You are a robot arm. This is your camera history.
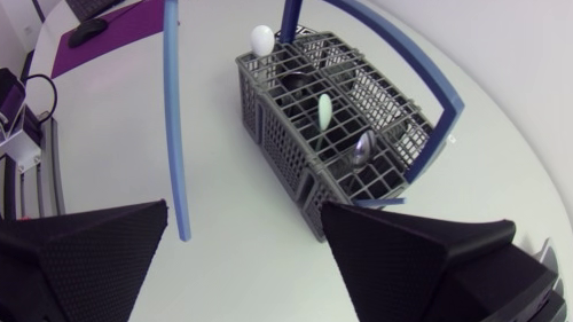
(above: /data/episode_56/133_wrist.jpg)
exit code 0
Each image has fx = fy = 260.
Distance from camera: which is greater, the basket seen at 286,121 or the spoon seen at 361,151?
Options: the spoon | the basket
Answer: the basket
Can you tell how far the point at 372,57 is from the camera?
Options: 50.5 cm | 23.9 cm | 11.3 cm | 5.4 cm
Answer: 50.5 cm
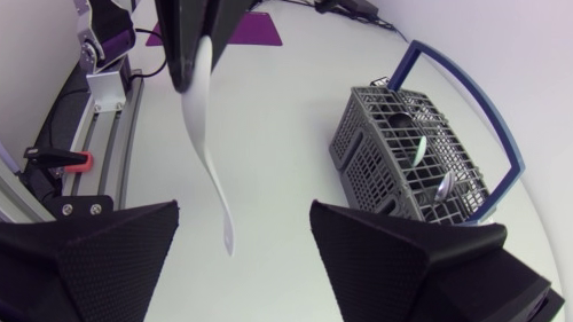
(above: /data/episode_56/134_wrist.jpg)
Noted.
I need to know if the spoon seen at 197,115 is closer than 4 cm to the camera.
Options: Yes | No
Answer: No
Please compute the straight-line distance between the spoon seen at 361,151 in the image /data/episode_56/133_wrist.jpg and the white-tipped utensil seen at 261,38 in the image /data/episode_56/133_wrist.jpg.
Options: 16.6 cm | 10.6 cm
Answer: 16.6 cm
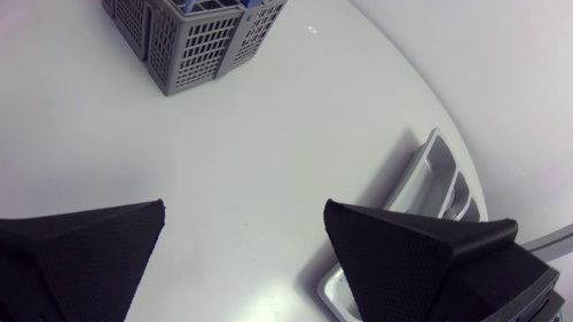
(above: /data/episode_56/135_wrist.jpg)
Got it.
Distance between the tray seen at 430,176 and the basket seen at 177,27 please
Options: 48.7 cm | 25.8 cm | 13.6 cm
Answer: 48.7 cm
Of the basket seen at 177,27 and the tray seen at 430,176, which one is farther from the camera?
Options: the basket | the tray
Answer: the tray
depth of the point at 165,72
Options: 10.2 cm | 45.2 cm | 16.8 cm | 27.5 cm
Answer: 27.5 cm
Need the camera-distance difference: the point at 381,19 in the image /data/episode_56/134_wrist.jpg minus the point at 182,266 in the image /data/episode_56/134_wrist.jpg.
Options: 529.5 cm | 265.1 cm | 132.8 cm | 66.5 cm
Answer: 66.5 cm
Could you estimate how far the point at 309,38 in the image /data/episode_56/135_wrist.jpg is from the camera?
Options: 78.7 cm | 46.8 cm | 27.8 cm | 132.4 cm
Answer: 46.8 cm
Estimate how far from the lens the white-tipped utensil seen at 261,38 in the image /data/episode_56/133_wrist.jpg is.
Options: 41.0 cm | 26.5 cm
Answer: 26.5 cm
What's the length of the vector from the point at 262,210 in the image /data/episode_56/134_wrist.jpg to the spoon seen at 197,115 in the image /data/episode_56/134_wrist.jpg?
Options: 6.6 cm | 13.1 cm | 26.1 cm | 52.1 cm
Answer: 26.1 cm
